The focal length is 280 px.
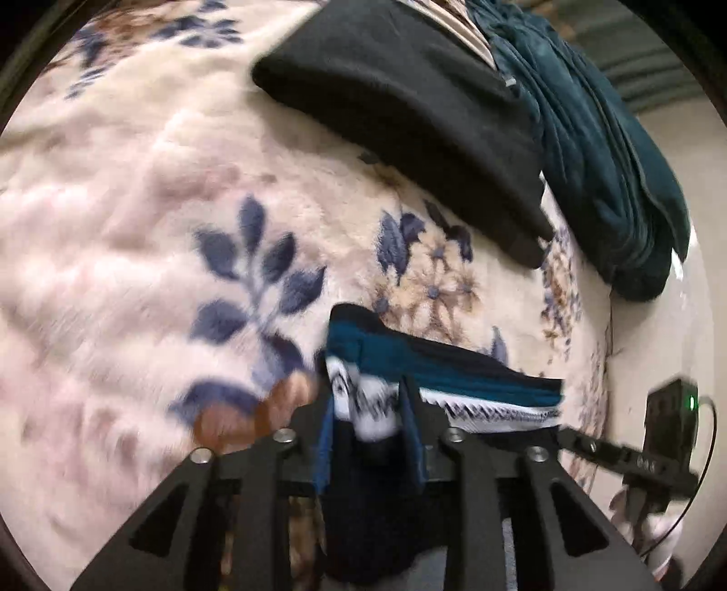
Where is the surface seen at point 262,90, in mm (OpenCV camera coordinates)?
(-62, -130, 122)

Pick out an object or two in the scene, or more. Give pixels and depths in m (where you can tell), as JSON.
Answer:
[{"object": "cream floral blanket", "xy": [136, 227], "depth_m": 0.088}, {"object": "small striped garment", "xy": [436, 377]}]

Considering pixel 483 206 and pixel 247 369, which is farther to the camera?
pixel 483 206

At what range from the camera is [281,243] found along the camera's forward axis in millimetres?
125

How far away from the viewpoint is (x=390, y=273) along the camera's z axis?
15.7 centimetres

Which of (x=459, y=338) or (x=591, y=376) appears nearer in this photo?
(x=459, y=338)

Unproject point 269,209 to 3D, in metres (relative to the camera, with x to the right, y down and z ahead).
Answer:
(-0.046, -0.047, 0.123)

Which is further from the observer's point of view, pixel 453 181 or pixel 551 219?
pixel 551 219

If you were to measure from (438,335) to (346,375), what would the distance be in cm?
7.9

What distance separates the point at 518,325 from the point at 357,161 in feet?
0.665

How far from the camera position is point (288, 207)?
0.128 meters

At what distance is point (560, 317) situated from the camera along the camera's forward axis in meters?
0.310

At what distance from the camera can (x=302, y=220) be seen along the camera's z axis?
132mm

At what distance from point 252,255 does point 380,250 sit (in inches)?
2.76

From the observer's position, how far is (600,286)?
0.488 m

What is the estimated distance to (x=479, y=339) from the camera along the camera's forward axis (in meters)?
0.197

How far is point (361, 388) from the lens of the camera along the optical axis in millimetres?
118

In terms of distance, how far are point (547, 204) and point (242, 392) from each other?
0.459 meters
